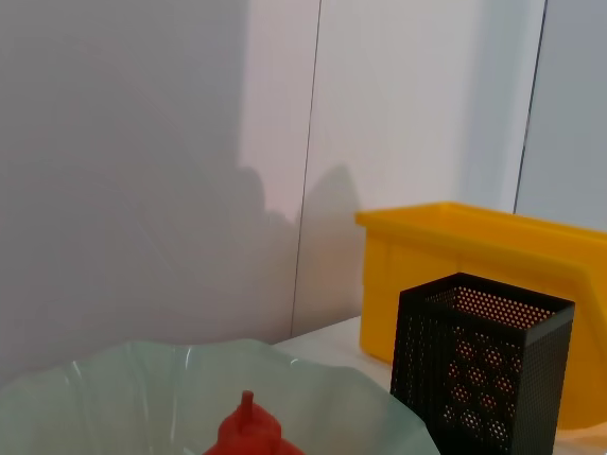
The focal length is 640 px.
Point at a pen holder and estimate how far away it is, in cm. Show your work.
Location: (479, 379)
Edges: (394, 356), (563, 377)
Span in pixels = √((563 - 394)² + (377 - 356)²) = 170 px
Physical span ≈ 9.2 cm
Depth = focal length · physical span / span in pixels = 640 · 9.2 / 170 = 34.6 cm
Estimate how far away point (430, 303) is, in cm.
33.6
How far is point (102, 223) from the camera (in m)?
0.43
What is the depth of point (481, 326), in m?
0.32
